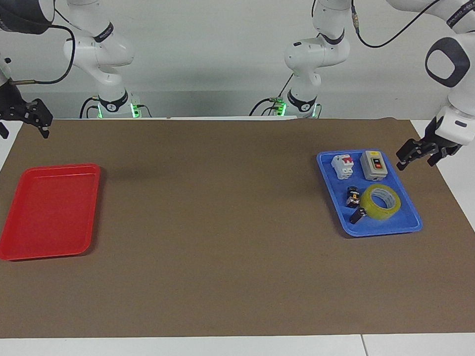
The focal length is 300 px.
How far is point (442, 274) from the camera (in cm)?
89.1
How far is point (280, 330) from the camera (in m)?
0.792
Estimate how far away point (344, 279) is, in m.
0.874
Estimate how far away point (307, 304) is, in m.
0.833
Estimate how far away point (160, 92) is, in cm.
189.0
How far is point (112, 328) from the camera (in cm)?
78.6
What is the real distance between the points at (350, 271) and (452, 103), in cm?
50.6
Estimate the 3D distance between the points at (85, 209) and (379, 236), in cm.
93.7
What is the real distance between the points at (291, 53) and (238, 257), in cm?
75.6
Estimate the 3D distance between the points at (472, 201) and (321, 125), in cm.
57.0
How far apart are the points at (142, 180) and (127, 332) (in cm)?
48.0
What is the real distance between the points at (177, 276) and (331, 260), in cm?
45.7
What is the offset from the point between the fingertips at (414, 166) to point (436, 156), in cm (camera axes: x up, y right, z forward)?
2.4, 4.3, -2.2
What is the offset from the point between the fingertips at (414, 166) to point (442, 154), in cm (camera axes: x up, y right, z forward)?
2.7, 3.1, -5.6
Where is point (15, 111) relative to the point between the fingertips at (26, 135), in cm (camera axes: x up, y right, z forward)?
3.9, 2.6, -8.2
